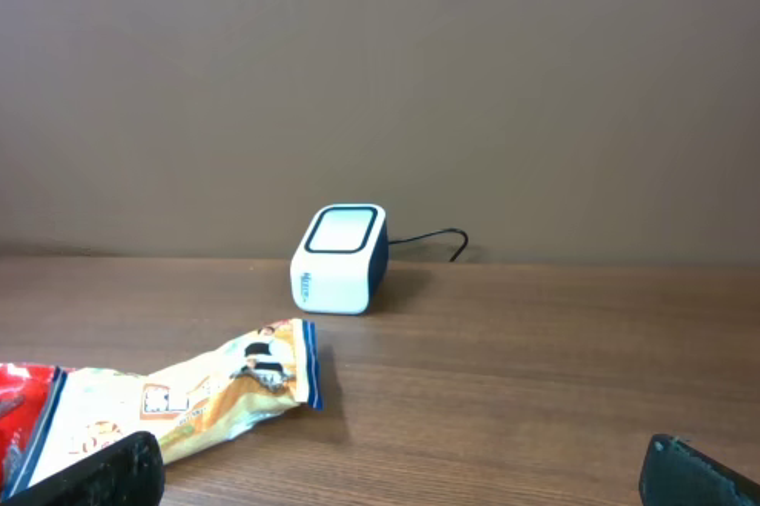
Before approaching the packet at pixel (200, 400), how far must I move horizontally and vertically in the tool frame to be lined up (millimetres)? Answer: Left: 147 millimeters, down: 161 millimeters.
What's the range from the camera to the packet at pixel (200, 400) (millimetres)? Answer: ~358 millimeters.
